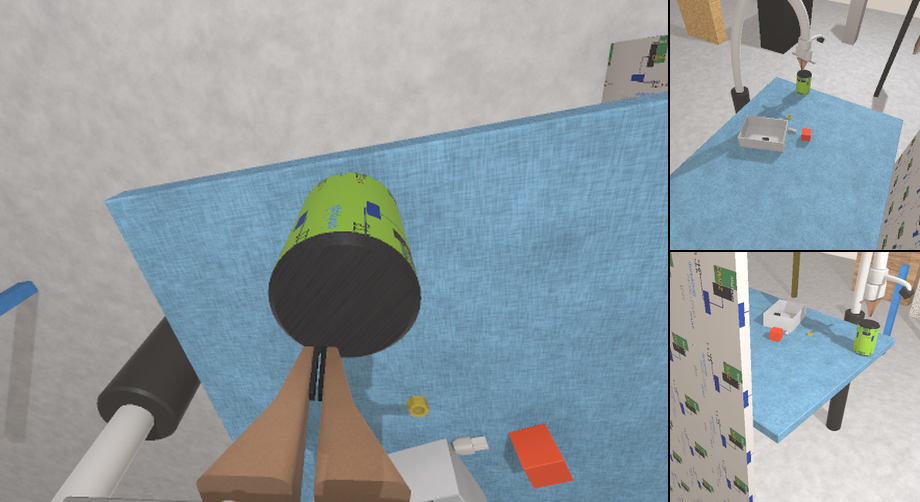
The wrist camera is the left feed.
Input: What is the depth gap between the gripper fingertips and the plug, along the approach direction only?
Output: Looks like 107 mm.
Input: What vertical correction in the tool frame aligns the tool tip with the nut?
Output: Nudge it 190 mm down.
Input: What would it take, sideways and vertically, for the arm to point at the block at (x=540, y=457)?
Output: Shift it 207 mm to the right and 226 mm down.
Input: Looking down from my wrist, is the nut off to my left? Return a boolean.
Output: False
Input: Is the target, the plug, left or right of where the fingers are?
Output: I'd say right.
